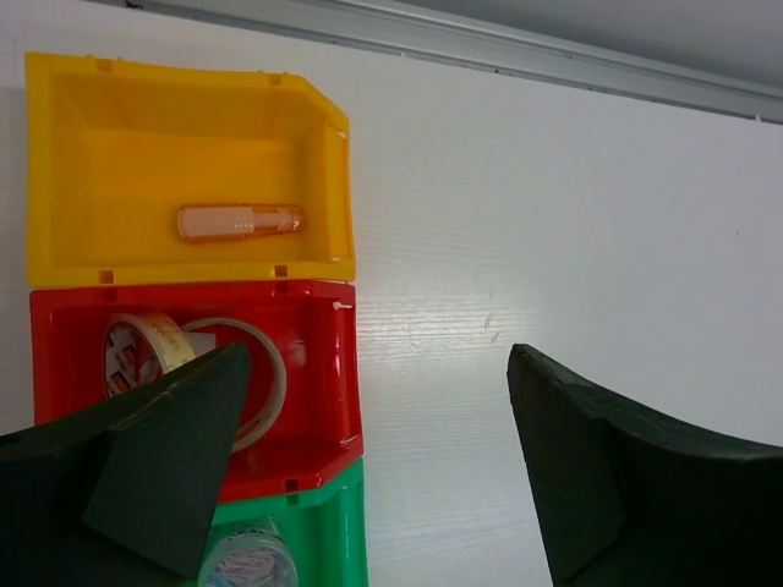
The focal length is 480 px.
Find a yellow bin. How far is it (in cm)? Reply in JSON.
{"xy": [74, 147], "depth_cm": 28.6}
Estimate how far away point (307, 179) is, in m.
0.344
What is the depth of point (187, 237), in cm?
31.5
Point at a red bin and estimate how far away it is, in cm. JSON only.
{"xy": [324, 367], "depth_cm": 32.5}
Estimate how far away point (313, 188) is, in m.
0.334
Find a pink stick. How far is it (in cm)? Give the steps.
Pixel: (239, 221)
Edges: (177, 224), (302, 219)
Size in pixels = √((302 − 177)² + (224 − 219)²) = 125 px
Real size ≈ 8.2 cm
Distance = focal length × real size ÷ size in pixels = 480 × 8.2 ÷ 125 = 31.5 cm
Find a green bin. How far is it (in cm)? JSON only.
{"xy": [330, 538], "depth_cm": 32.4}
